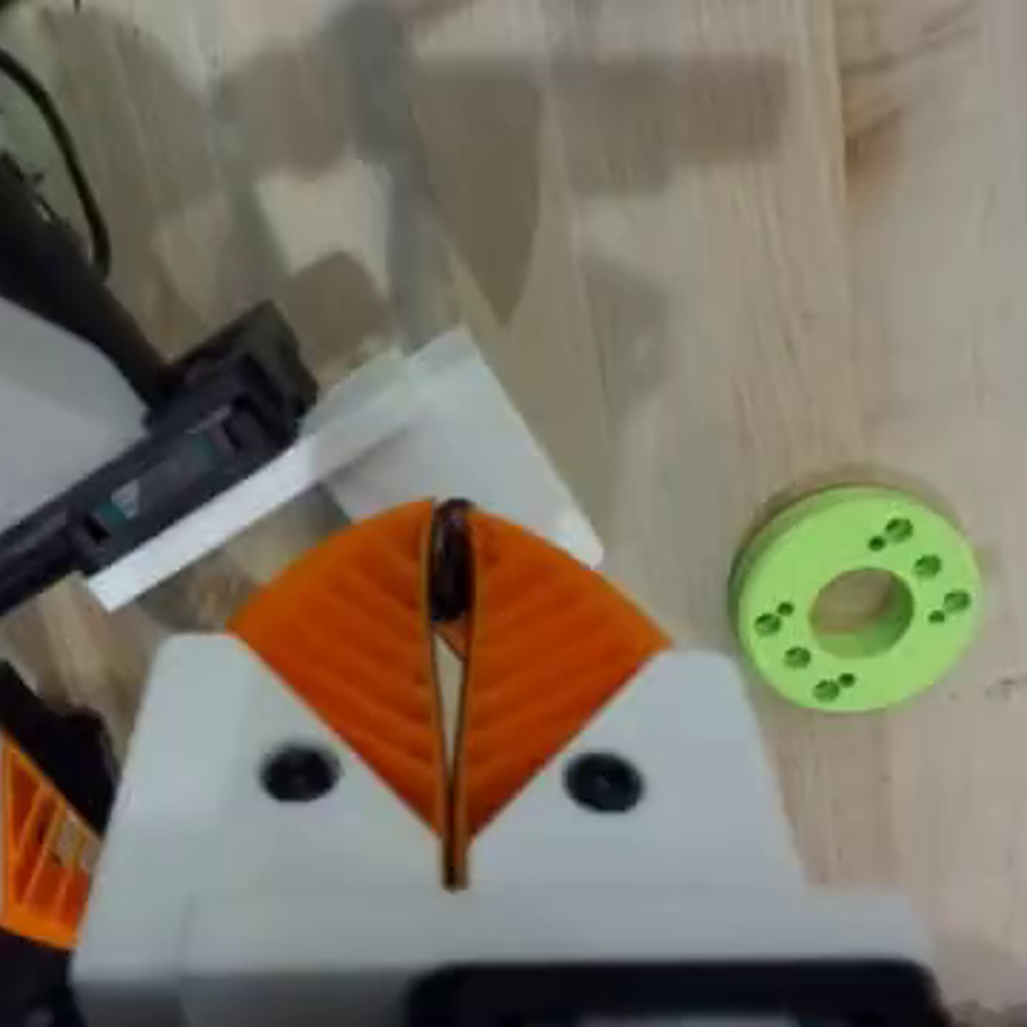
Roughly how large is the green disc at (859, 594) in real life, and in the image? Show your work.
Real span: about 8.7 cm
Edge pixels: (770, 684), (939, 515)
Apparent span = sqrt((939 - 770)^2 + (684 - 515)^2) = 239 px
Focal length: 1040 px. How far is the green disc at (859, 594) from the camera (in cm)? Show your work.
Depth = focal length * real span / apparent span = 1040 * 8.7 / 239 = 37.9 cm
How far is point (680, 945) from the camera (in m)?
0.106
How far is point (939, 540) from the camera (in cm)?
37.6
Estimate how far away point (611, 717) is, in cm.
14.5
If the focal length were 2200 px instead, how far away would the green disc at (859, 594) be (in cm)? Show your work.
Depth = focal length * real span / apparent span = 2200 * 8.7 / 239 = 80.1 cm
